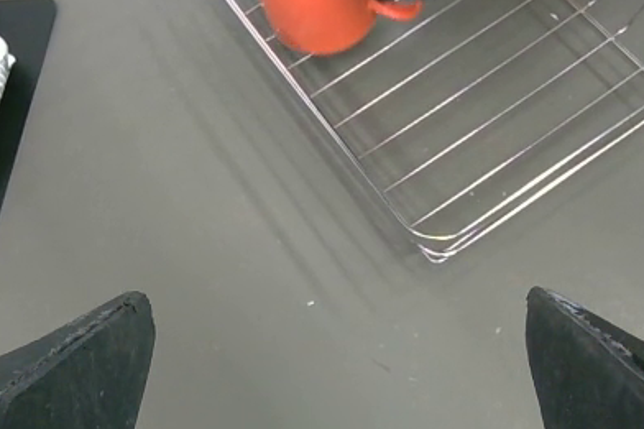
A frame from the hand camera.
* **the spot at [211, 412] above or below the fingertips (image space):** below
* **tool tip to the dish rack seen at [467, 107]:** 13.2 in
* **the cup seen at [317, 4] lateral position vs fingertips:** left 0.5 in
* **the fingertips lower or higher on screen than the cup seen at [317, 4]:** lower
